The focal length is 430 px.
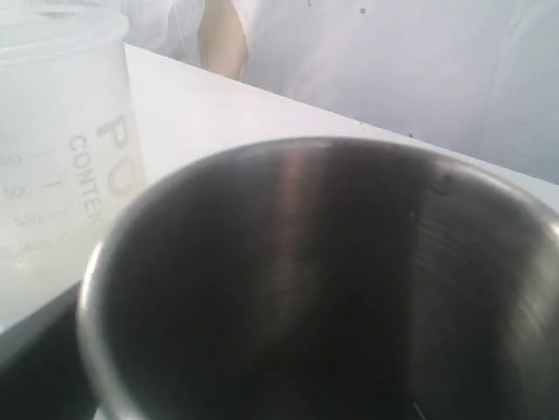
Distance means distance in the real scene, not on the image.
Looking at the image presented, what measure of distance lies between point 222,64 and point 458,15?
0.33m

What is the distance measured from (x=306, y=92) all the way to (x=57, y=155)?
1.299 feet

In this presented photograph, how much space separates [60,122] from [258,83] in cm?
42.7

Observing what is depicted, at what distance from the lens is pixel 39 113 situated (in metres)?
0.18

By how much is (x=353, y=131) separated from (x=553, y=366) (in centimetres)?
36.3

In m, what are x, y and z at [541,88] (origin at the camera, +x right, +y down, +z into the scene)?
(0.233, -0.090, 0.386)

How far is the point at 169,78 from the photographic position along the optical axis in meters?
0.56

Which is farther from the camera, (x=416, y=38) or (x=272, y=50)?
(x=272, y=50)

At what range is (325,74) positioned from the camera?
1.708ft

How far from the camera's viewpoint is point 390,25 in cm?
44.9

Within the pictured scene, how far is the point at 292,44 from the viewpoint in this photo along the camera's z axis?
0.53 m

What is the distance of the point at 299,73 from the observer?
0.54 meters

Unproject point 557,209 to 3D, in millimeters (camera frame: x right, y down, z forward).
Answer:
(216, 15, 335)

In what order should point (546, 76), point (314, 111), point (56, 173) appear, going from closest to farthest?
point (56, 173) → point (546, 76) → point (314, 111)

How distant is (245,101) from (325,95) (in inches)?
4.01

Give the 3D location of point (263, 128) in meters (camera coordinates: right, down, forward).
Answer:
(-0.015, -0.063, 0.438)

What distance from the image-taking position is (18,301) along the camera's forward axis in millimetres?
221

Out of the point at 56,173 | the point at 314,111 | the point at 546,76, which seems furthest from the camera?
the point at 314,111

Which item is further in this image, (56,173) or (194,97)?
(194,97)

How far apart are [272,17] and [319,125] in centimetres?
17.9

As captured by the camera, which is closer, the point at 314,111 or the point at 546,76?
the point at 546,76

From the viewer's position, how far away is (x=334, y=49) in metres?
0.50

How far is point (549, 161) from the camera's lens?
0.40 metres
